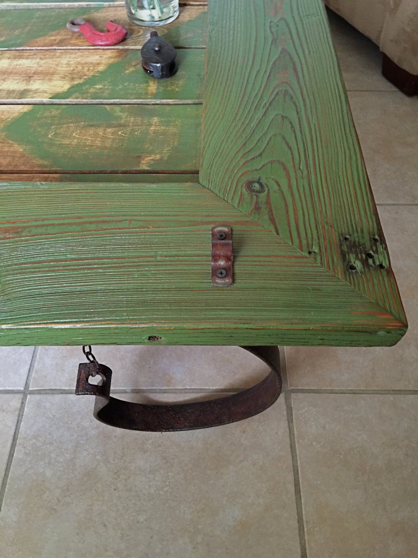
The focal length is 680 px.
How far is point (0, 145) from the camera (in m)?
0.958
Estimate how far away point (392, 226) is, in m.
1.460
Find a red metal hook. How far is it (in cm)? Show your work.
Pixel: (97, 35)
Opposite edges: (67, 25), (124, 37)
Span in pixels = sqrt((124 - 67)^2 + (37 - 25)^2) = 58 px
Physical span: about 9.5 cm
Depth = focal length * physical span / span in pixels = 680 * 9.5 / 58 = 111.4 cm
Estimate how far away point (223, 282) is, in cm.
78.1
